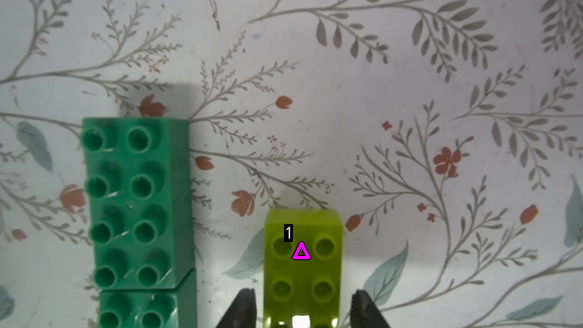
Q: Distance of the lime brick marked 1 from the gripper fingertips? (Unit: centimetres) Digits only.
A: 2.0
